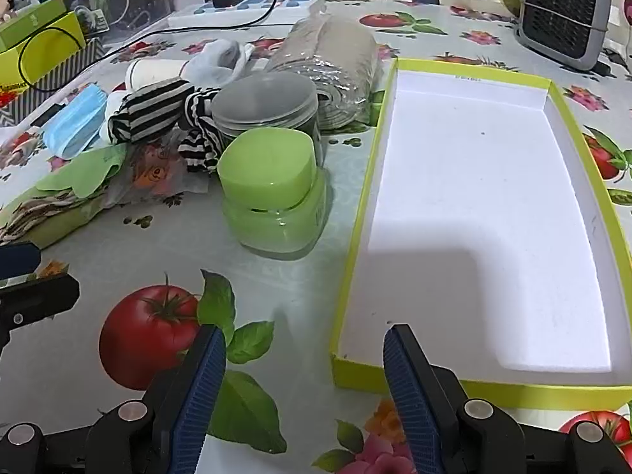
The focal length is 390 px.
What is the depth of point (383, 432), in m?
0.157
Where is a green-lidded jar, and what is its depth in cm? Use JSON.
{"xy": [273, 180], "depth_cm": 18.6}
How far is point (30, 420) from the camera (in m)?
0.170
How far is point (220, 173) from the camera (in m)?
0.196
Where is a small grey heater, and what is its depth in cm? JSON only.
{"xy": [567, 1], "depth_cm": 32.1}
